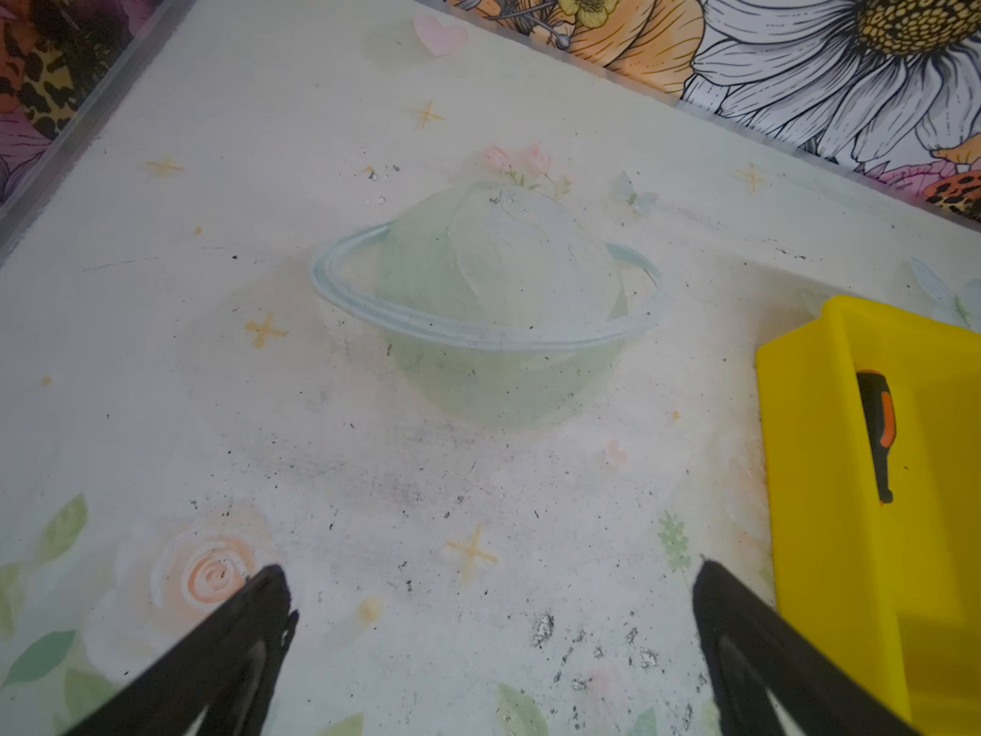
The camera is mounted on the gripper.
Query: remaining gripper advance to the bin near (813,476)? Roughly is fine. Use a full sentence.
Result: Counting only the direction the gripper points, the bin near (813,476) is ahead of the jaw tips by 15 cm.
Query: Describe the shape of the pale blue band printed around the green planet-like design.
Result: The pale blue band is a wide, flattened oval ring.
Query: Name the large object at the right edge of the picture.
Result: A yellow open-topped bin
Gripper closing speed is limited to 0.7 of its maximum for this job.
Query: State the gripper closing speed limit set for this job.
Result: 0.7 of its maximum
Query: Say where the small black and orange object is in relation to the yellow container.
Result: The small black and orange object is inside the yellow container.
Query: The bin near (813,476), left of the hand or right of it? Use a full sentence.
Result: Horizontally, the bin near (813,476) is offset from the gripper to the right.
